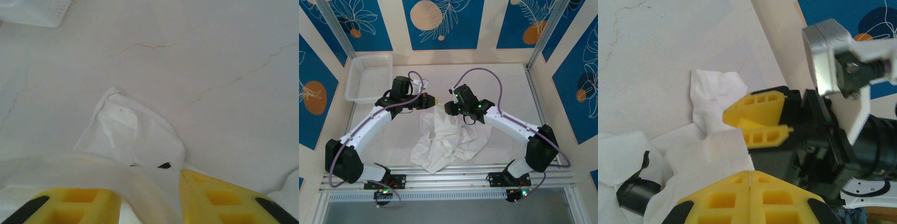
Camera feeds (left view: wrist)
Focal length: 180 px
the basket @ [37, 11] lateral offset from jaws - 21.4 centimeters left
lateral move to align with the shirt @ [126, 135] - 3.8 centimeters left
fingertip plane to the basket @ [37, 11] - 32.1 centimeters
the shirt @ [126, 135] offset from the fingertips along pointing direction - 17.2 centimeters
